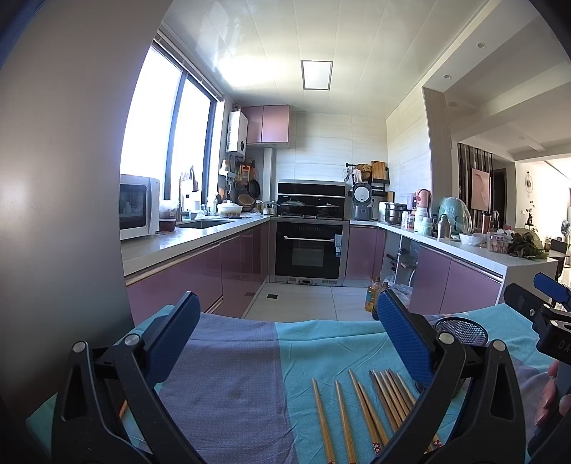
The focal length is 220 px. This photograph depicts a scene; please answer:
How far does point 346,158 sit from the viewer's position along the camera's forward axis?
109.15 inches

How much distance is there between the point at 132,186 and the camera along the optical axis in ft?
2.04

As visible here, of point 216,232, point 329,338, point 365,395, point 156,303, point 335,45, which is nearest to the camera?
point 365,395

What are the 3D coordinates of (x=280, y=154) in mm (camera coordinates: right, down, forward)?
(-99, -1035, 2845)

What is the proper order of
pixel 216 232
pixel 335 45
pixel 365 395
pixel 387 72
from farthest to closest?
pixel 387 72, pixel 335 45, pixel 216 232, pixel 365 395

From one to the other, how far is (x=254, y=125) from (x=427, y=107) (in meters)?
2.03

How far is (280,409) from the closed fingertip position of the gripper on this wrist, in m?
0.17

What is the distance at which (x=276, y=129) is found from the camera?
254.7 cm

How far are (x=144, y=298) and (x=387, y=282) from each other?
1.80 metres

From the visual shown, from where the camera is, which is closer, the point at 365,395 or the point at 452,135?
the point at 365,395

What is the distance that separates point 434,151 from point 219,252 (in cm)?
190.9

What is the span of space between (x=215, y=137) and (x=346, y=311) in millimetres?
2216

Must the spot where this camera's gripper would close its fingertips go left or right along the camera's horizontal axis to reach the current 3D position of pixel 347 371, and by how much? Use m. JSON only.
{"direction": "right", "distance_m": 0.083}

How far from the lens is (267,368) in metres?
0.25

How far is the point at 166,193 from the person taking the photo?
1.52m

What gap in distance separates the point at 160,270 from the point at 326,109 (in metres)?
2.80

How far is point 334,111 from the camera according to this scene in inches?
102.59

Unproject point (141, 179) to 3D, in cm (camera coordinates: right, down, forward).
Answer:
(-53.8, -18.7, 66.3)

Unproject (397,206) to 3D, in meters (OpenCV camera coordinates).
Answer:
(1.105, -0.247, 2.016)

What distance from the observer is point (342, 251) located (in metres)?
2.40

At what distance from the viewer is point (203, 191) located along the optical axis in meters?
2.20

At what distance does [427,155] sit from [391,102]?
990mm

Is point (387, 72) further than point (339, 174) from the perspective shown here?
No

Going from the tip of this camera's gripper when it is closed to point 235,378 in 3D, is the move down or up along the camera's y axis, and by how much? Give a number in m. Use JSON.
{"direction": "down", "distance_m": 0.153}

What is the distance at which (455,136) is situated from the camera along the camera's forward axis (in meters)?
2.40

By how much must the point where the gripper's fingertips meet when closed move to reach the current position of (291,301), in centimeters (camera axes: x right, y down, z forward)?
(3.7, 65.7, 192.9)

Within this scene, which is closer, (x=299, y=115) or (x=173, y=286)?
(x=173, y=286)
